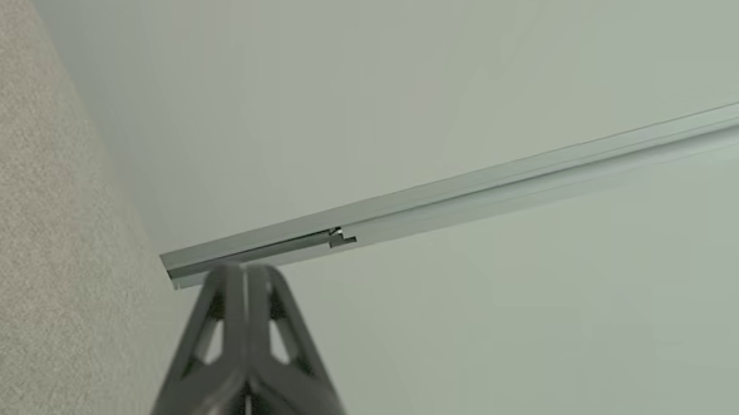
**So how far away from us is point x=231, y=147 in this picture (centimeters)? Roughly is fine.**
71 cm

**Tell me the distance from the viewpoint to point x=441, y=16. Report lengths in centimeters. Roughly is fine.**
67 cm

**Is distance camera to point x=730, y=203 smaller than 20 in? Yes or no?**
no

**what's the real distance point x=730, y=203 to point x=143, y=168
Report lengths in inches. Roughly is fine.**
29 in

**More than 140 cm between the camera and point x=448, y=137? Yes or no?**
no

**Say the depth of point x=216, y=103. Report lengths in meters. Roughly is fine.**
0.68 m

